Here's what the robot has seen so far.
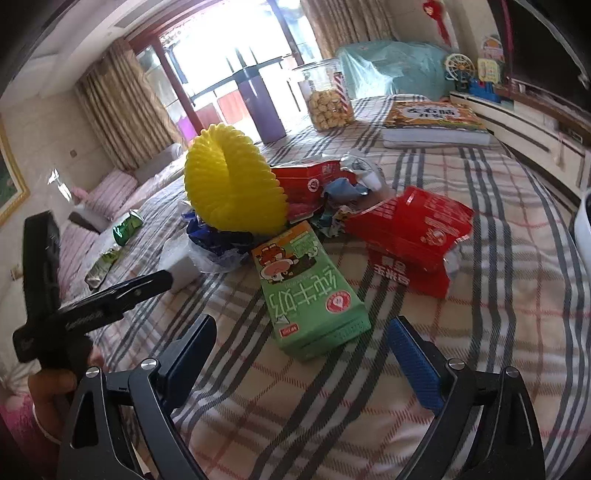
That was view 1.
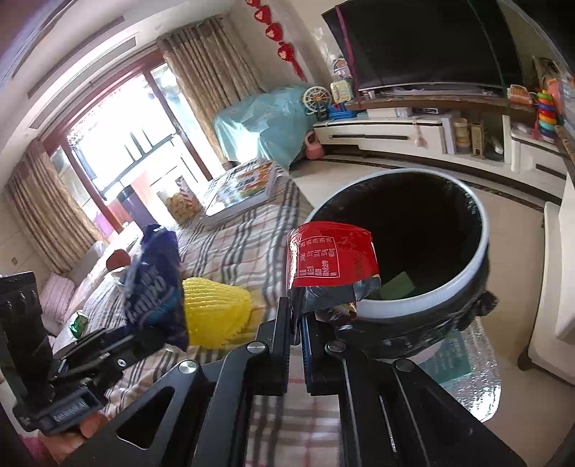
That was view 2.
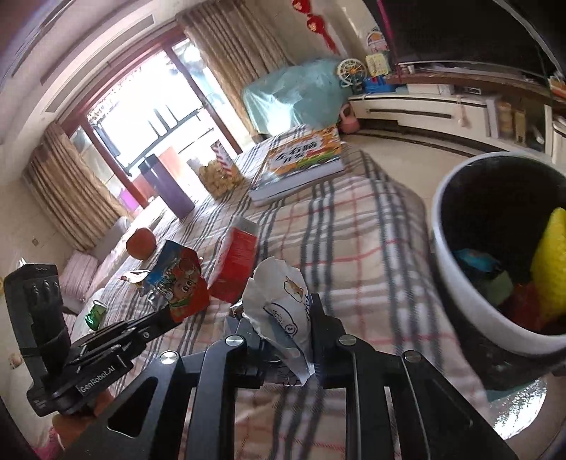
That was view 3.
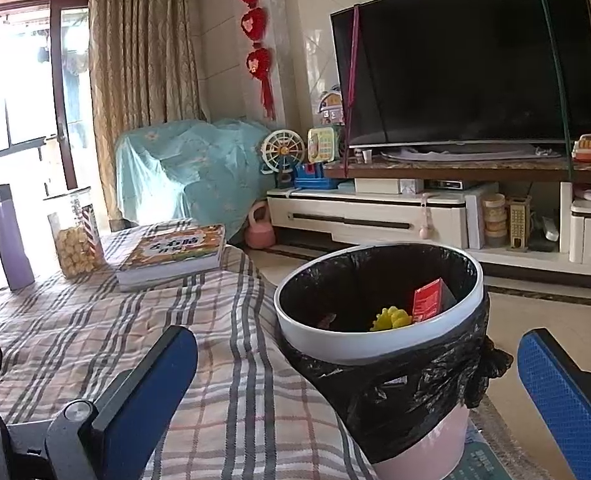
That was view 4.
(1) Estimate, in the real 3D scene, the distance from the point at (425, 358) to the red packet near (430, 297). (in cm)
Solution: 9.4
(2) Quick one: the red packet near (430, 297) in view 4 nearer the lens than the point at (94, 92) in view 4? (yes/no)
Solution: yes
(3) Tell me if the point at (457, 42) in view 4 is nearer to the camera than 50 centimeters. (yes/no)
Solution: no
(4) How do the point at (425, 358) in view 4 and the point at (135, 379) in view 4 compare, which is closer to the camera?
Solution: point at (135, 379) in view 4
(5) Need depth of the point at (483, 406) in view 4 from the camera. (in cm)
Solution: 51.8
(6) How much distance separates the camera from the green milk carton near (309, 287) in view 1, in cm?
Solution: 12.8
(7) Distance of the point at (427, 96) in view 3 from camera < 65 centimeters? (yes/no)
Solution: no
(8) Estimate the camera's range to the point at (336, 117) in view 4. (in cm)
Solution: 203.9
